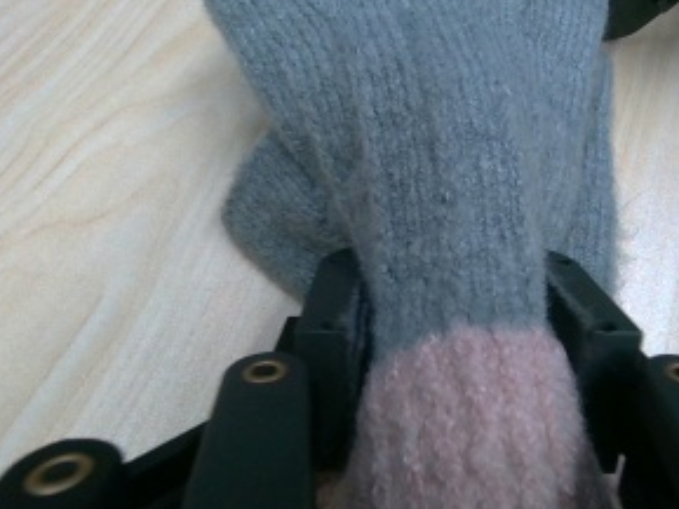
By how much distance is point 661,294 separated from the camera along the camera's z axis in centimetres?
11.6

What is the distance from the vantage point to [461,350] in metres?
0.072

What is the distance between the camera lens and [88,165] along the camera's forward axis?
0.136m

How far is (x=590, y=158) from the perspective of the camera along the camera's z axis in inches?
4.37

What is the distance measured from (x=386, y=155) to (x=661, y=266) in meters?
0.083

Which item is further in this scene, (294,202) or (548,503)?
(294,202)

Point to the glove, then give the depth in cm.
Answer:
(454, 198), 7.8 cm

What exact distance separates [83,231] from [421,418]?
0.097m

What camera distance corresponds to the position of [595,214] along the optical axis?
104 mm

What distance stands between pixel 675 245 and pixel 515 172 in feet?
0.238

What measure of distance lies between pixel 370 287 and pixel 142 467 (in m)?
0.040

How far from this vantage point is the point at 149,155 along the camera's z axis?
13.7 centimetres

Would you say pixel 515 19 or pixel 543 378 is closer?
pixel 543 378

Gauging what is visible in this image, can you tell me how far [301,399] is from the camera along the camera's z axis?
0.065 meters

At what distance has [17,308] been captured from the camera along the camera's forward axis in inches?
4.76

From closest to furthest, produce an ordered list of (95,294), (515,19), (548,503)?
1. (548,503)
2. (515,19)
3. (95,294)

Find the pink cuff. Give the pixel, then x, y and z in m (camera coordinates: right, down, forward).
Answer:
(466, 435), at (0.017, 0.024, 0.065)

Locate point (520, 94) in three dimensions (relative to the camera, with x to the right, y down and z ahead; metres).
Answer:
(0.032, -0.028, 0.087)

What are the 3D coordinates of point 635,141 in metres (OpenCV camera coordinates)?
(0.083, -0.032, 0.135)
